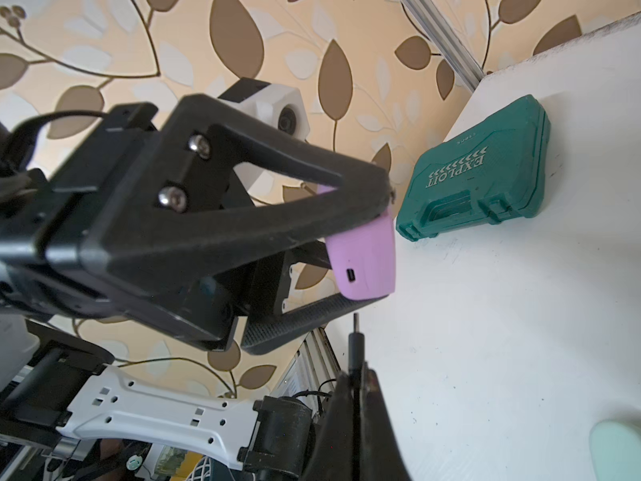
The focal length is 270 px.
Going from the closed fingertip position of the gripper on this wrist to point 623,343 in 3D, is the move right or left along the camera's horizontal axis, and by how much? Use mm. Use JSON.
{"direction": "right", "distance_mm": 239}

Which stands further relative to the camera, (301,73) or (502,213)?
(301,73)

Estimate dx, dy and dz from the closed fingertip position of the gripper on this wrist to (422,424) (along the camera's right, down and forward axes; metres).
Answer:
(0.113, 0.161, 0.224)

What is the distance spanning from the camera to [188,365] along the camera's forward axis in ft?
2.219

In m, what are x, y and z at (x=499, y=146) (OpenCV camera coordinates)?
(0.268, -0.131, 0.369)

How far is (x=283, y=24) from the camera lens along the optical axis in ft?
1.850

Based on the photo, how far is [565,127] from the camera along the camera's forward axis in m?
0.343

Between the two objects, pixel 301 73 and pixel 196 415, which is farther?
pixel 301 73

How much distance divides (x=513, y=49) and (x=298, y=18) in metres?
0.468

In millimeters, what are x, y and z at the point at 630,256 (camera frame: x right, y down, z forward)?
(287, 14, 216)

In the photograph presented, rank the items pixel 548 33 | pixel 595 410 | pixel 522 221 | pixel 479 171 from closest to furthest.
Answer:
pixel 595 410 → pixel 522 221 → pixel 479 171 → pixel 548 33

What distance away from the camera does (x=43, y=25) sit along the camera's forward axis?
1.595 feet

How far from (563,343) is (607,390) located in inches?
1.79

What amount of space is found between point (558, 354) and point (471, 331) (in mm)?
96

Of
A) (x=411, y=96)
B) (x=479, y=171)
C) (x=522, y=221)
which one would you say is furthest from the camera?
(x=411, y=96)

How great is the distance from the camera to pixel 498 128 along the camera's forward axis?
38.8 cm

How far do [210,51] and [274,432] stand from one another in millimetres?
618

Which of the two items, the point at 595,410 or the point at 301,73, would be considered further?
the point at 301,73

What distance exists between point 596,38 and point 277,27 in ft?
1.863

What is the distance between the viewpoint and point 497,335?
0.948ft

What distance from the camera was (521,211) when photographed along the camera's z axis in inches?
12.45

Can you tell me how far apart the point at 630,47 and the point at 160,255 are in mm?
579

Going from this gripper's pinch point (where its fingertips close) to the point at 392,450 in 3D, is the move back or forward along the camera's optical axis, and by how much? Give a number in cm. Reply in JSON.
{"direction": "back", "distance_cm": 3.1}

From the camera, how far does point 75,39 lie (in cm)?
49.9

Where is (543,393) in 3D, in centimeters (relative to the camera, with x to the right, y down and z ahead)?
(20.7, 13.3, 22.8)

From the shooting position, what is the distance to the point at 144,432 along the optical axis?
32.8 cm

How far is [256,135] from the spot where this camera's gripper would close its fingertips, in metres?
0.092
